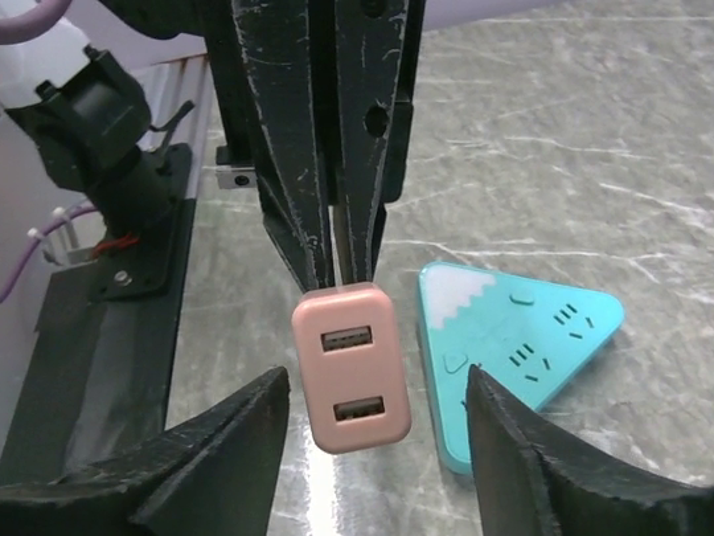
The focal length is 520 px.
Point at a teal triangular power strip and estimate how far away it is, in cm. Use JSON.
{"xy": [532, 331], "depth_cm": 32.9}
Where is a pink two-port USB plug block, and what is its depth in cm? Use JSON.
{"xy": [344, 324], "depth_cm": 12.8}
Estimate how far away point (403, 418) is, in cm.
13.2
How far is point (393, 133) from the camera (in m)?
0.191
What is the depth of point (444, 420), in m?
0.304
